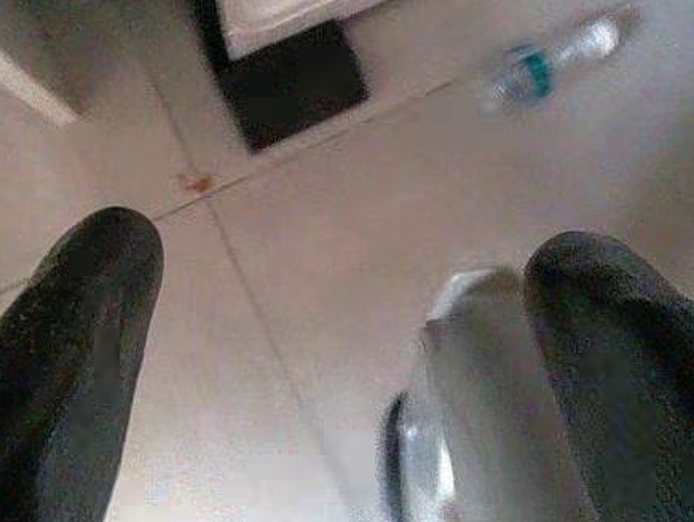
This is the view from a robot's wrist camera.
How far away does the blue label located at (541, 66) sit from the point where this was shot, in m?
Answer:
0.591 metres
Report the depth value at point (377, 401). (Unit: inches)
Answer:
22.3 inches
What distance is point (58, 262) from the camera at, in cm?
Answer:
7.9 centimetres
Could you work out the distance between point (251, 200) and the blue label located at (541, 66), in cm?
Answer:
28.9 centimetres
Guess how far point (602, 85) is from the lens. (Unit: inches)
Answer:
23.9 inches
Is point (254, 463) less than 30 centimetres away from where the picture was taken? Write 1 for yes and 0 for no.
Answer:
0
